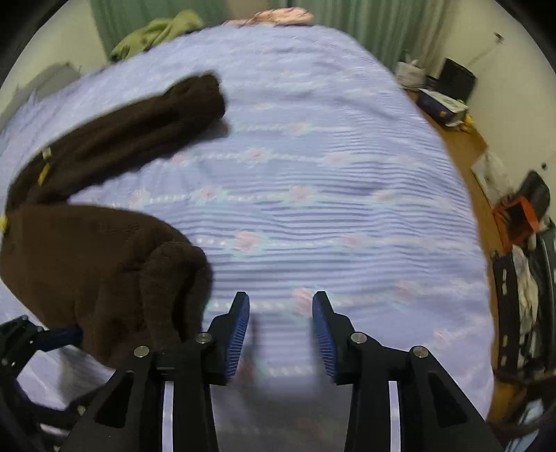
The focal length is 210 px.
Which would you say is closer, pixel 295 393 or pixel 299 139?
pixel 295 393

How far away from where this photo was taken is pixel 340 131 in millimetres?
244

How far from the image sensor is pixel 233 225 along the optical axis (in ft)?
0.606

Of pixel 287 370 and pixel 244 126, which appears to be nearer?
pixel 287 370

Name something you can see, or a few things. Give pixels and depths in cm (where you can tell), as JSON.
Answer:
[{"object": "green garment", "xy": [163, 33]}, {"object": "lilac striped bedspread", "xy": [330, 181], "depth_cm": 21.0}, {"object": "orange crate", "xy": [514, 222]}, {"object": "wooden floor", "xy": [455, 138]}, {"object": "pants", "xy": [87, 264]}]

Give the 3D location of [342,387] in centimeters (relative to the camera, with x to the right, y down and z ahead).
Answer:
(4.8, 11.4, 13.1)

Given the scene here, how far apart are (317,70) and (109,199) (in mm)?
433

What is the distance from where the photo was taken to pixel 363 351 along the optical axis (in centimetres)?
6.6

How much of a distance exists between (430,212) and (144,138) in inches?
13.67

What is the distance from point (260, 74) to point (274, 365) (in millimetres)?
433

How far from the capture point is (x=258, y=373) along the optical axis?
0.444 ft

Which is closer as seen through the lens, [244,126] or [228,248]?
[228,248]

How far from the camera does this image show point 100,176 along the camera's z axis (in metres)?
0.195

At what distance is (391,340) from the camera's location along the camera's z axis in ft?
0.484

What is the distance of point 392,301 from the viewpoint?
0.161 meters

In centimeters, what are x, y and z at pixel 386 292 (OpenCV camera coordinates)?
(9.1, 4.6, 16.4)

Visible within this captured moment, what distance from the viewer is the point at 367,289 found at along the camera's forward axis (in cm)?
16.5

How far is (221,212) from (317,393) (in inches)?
6.83
